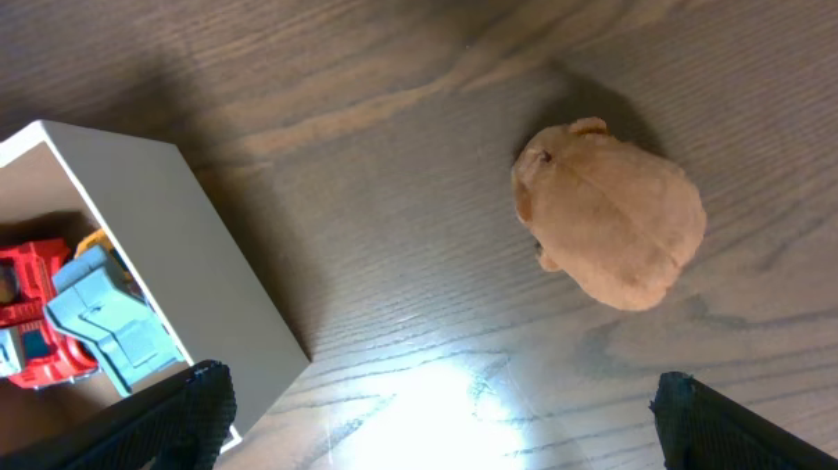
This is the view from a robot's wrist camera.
Q: If my eyes are on the brown plush toy at column 608, row 207 and I'm where the camera is, should I glance right or left to spot the red toy truck at column 60, row 362?
A: left
Q: Sweeping the red toy truck at column 60, row 362 farther from the brown plush toy at column 608, row 207: fingers go on which side of the red toy truck at column 60, row 362, right or left, in the camera view?
A: right
Q: If paint floods the photo upward from the bottom, does the brown plush toy at column 608, row 207 stay clear of it longer than the red toy truck at column 60, row 362?
A: yes
